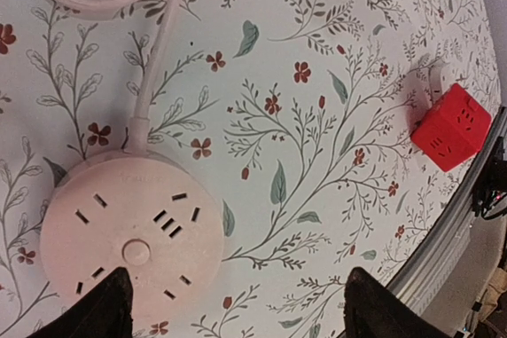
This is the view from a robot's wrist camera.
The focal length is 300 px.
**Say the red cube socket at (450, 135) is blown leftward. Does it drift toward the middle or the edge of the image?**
the middle

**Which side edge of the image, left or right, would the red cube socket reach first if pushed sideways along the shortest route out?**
right

